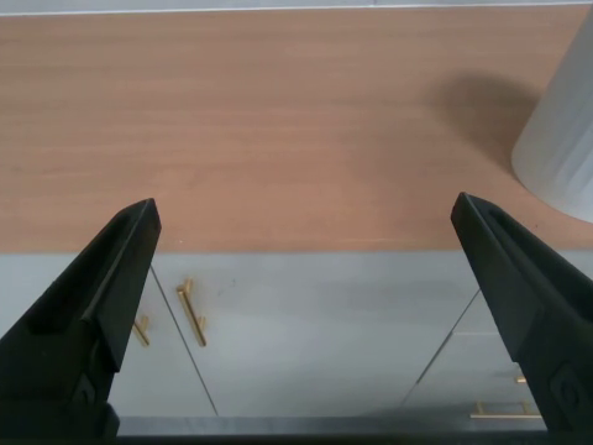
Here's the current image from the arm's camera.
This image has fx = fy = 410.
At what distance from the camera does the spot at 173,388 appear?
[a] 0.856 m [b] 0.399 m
[a]
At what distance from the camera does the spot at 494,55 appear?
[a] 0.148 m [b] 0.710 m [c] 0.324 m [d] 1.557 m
[b]
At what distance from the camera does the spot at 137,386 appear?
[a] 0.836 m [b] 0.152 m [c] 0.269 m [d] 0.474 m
[a]
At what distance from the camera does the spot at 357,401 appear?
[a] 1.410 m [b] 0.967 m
[b]
